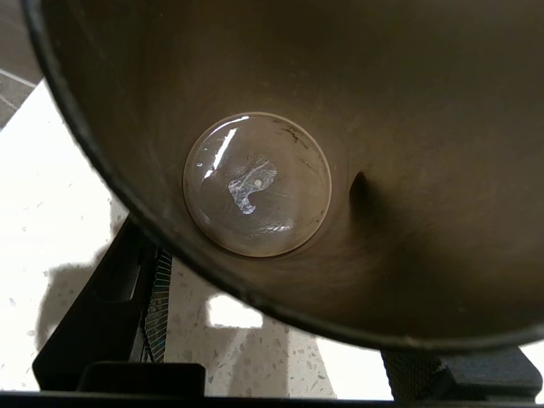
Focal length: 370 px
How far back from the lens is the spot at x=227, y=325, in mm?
166 millimeters
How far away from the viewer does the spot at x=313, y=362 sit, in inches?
6.6 inches
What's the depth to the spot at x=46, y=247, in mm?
160 millimeters
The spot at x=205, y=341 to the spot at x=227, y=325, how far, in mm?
12 millimeters
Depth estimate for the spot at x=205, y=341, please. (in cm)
16.1 centimeters
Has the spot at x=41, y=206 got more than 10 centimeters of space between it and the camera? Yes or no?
yes
